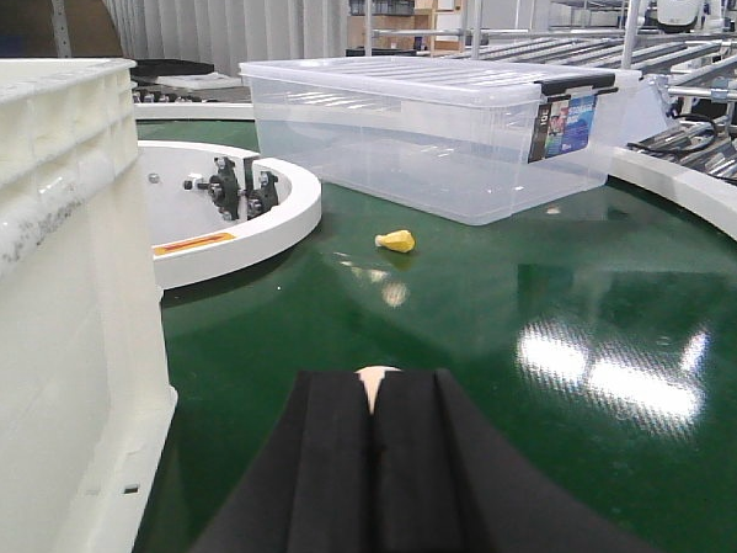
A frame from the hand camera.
- Need depth of the box wall @ [52, 286] from the camera.
[A] 47.6 cm
[B] 26.9 cm
- B
- Give me the range from the camera to the surface at [270, 79].
[A] 488.9 cm
[B] 102.5 cm
[C] 1068.0 cm
[D] 223.8 cm
- B
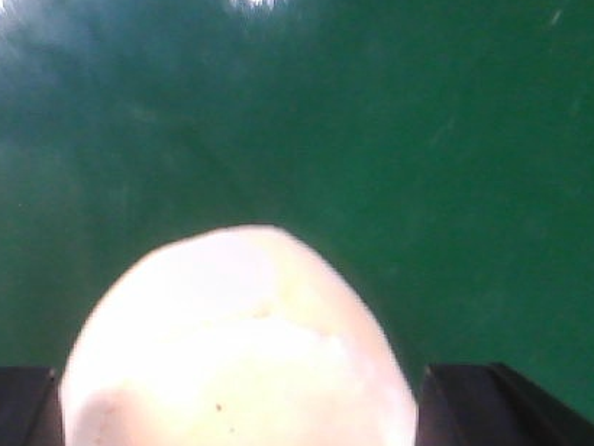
- Need depth of the surface at [84, 294] from the camera.
[A] 30.0 cm
[B] 69.5 cm
[C] 45.6 cm
[D] 19.7 cm
- D
- Give me the range from the camera to the yellow ball @ [239, 410].
[A] 6.5 cm
[B] 12.6 cm
- B
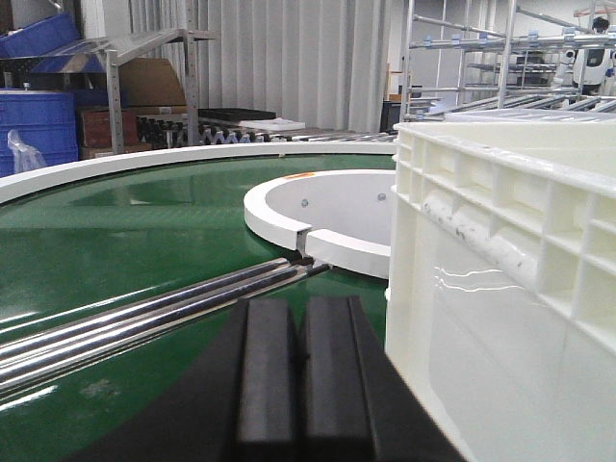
- Need depth of the box wall @ [500, 289] from the camera.
[A] 25.8 cm
[B] 54.0 cm
- A
- Give me the range from the camera to the surface at [109, 173].
[A] 126.4 cm
[B] 246.9 cm
- A
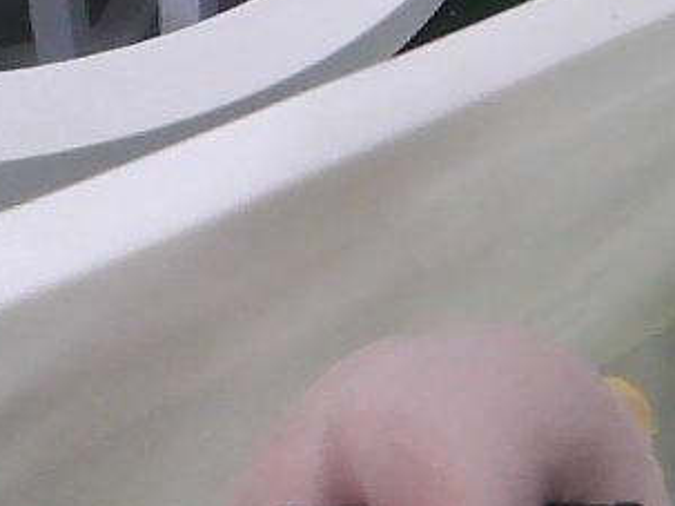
- Need depth of the surface at [172, 212] from the camera.
[A] 14.0 cm
[B] 30.7 cm
- A
- Give me the range from the camera to the surface at [395, 339].
[A] 6.6 cm
[B] 12.3 cm
- B
